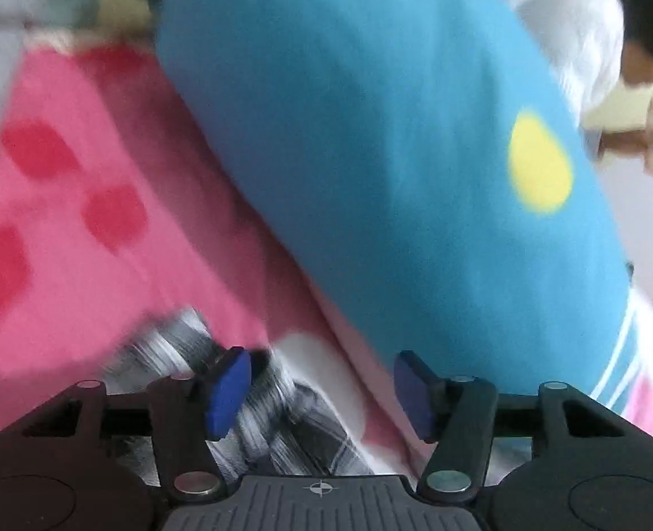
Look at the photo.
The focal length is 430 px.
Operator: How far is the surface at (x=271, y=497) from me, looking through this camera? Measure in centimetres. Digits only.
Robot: 6.4
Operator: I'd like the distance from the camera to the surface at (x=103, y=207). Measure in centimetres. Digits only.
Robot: 22.6
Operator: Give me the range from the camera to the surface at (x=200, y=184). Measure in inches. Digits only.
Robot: 11.6
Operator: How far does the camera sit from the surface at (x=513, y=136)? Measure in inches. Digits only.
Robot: 8.2
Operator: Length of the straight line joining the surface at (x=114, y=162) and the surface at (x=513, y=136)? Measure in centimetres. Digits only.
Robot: 24.0
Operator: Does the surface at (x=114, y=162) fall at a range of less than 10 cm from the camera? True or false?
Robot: false
